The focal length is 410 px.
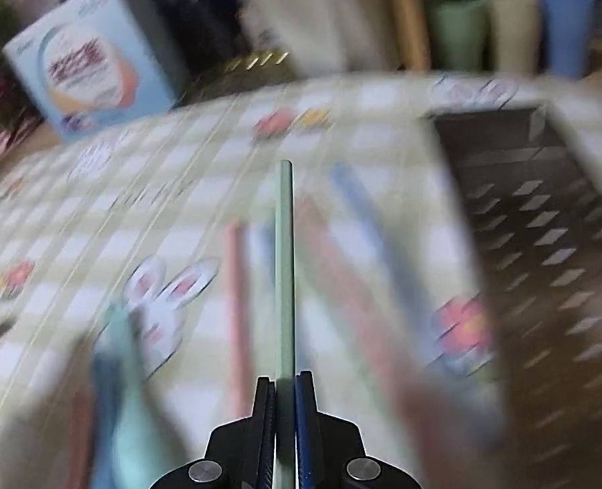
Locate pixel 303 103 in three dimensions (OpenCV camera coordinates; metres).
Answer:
(0.003, -0.145, 0.407)

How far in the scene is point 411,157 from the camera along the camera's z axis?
30.6cm

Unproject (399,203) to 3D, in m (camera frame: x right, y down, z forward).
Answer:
(0.066, -0.029, 0.274)

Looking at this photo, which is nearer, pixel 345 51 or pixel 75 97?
pixel 345 51

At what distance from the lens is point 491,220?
0.243 m

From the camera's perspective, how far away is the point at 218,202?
328 mm

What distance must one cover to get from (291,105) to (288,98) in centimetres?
1.8

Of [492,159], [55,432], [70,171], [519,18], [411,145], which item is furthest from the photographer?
[70,171]

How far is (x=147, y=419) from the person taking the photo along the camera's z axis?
0.622 feet

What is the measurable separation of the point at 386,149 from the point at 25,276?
0.358m

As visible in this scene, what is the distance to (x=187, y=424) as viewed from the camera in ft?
0.649

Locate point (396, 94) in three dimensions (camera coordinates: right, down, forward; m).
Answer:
(0.090, -0.142, 0.364)

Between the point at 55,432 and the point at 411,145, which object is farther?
the point at 411,145

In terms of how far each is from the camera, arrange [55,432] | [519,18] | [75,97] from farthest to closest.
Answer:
[75,97] > [519,18] > [55,432]

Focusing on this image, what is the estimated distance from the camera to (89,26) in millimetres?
490

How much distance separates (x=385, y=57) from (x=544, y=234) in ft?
0.946

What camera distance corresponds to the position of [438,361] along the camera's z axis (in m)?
0.188

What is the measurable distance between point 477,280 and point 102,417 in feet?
0.747

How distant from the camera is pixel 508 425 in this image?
0.156 metres

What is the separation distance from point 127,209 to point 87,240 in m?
0.048

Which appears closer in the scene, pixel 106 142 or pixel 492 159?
pixel 492 159

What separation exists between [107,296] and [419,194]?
238mm

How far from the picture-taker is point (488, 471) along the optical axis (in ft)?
0.473
